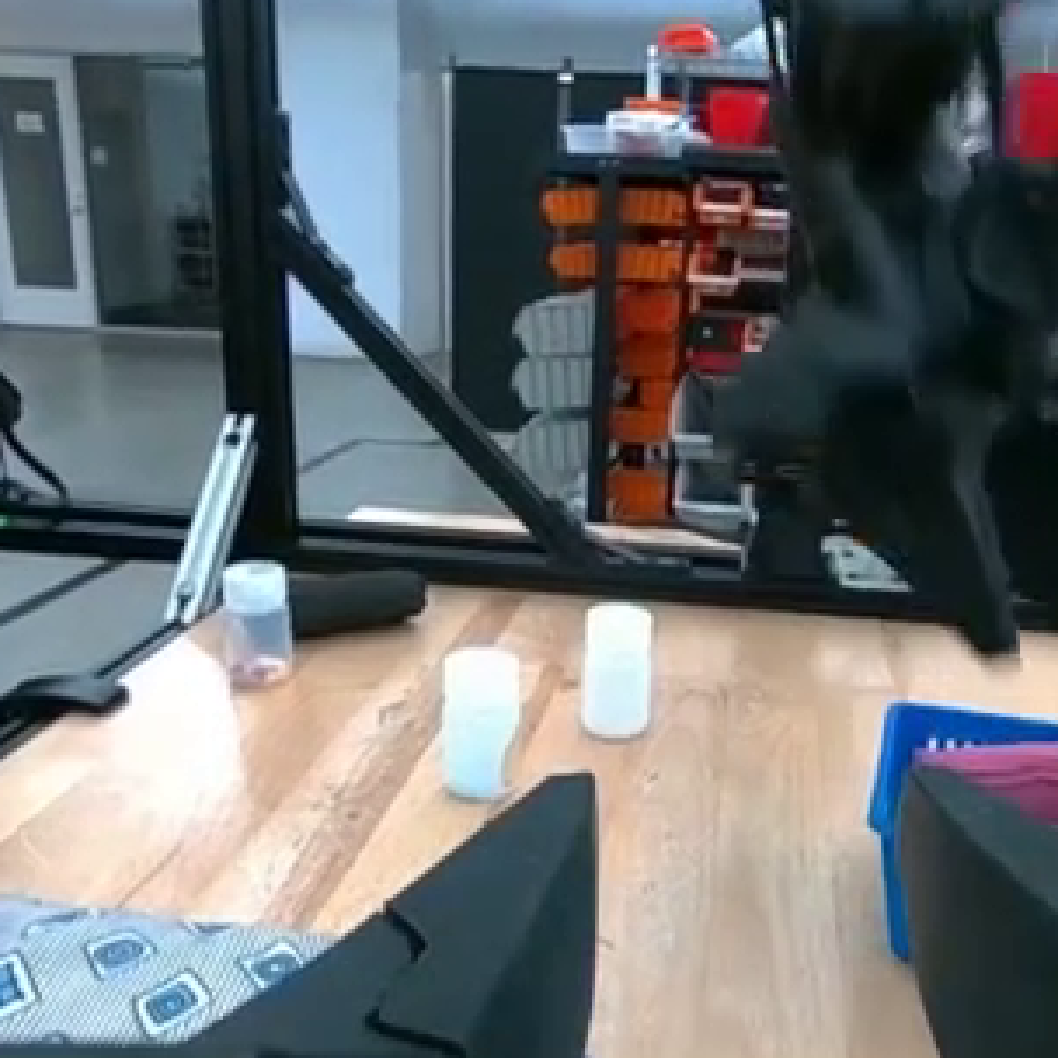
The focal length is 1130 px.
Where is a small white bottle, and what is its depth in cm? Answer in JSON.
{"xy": [255, 582], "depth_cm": 59.9}
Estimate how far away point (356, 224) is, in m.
4.372
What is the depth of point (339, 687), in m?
0.604
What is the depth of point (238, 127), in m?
0.714
